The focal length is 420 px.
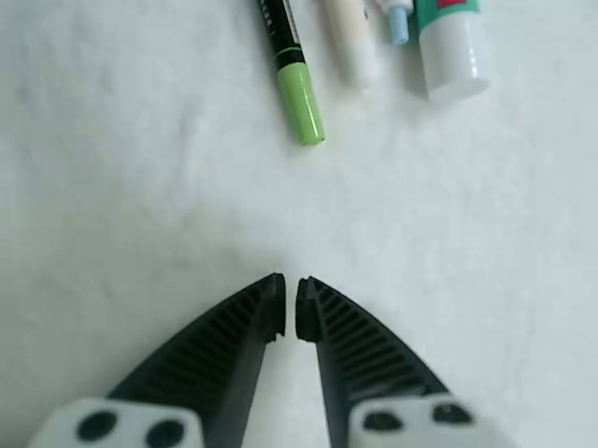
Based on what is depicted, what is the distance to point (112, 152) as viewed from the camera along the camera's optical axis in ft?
0.520

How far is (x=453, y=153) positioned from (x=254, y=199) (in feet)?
0.276

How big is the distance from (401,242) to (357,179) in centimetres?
3.1

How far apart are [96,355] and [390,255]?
11.6cm

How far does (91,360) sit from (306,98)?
12.4 centimetres

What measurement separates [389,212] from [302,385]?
0.075m

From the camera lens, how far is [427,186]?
17.3 cm

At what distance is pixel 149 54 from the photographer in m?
0.163

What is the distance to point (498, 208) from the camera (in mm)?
175

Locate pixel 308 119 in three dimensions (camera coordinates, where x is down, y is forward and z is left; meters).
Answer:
(-0.038, 0.160, -0.005)

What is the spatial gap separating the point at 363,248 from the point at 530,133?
8.7 cm

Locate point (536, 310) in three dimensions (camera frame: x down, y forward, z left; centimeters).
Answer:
(3.8, 17.5, -9.9)

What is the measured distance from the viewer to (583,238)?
17.9cm

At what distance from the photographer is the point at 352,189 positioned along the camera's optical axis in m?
0.169

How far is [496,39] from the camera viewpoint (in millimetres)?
180

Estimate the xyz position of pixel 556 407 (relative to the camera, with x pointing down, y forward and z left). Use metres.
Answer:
(0.079, 0.178, -0.110)

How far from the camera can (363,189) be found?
0.170m

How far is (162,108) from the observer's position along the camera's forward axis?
6.38 inches
